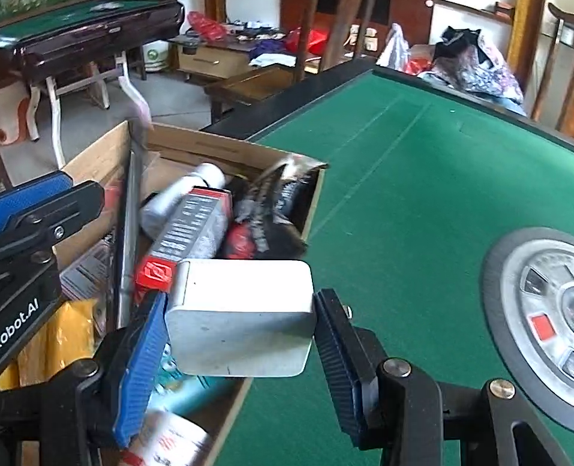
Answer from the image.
Measured from the camera, the farther of point <38, 421> and point <93, 87> is point <93, 87>.
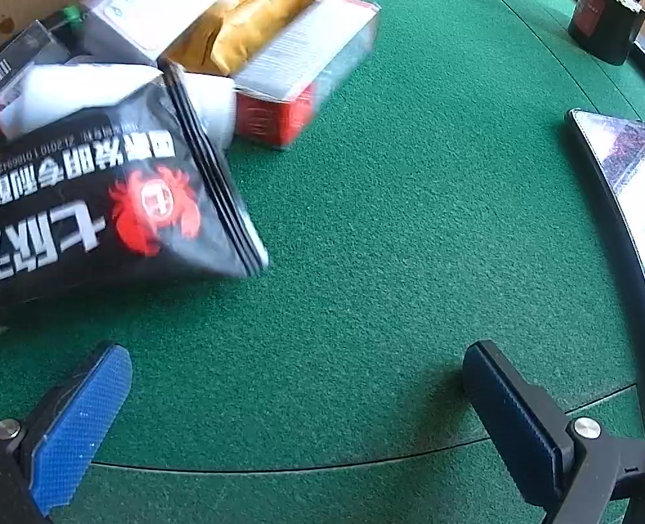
Measured from the camera, the farther of point <327, 135> and point <328, 480> is point <327, 135>.
